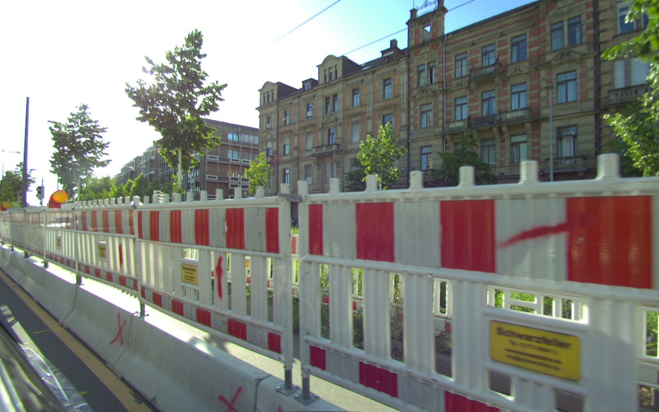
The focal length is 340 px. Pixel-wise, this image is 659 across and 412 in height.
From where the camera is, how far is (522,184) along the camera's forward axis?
84.8 feet

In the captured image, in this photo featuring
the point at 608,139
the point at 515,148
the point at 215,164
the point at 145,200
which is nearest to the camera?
the point at 215,164

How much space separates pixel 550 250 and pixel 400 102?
11854mm

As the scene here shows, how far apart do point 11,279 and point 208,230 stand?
1852 cm

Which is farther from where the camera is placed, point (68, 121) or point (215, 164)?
point (68, 121)

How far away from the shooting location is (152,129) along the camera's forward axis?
970cm

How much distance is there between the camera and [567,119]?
2384 cm

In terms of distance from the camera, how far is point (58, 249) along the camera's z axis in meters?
5.42

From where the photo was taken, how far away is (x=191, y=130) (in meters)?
9.62

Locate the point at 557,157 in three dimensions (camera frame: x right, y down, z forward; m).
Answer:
(15.90, -3.17, 23.40)

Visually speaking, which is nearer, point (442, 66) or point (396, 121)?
point (442, 66)

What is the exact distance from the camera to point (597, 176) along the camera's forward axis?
22.8 meters

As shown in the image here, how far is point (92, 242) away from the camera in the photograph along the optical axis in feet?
13.8

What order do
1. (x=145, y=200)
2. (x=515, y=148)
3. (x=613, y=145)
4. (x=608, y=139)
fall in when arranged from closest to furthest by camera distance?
(x=613, y=145) < (x=608, y=139) < (x=515, y=148) < (x=145, y=200)

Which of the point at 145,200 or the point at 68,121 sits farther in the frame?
the point at 145,200

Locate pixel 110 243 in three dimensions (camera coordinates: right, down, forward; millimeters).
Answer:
(-6551, 1137, 10477)

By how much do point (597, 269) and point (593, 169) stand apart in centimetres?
1741

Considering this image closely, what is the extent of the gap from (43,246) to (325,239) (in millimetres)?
11341

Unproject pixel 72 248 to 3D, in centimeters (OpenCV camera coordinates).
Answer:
(-358, 60, 487)

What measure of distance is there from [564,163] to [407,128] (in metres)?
28.5

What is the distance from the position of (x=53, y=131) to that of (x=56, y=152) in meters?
0.87

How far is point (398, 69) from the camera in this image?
4.69 ft

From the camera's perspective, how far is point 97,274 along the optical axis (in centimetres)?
853
